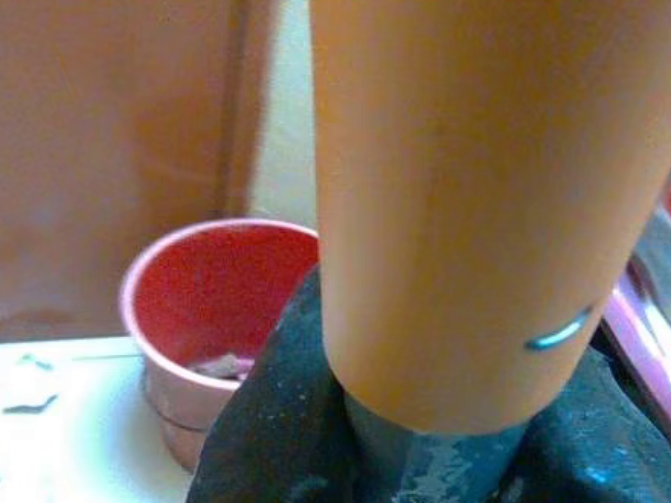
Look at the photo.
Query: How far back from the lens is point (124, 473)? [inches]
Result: 31.6 inches
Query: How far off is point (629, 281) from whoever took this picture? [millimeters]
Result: 794 millimeters
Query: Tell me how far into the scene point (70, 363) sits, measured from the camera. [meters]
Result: 0.890 meters
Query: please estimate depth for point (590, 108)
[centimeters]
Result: 4.4 centimeters
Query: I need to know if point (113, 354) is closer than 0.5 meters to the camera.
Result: No
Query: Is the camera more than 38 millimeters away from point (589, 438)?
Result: Yes
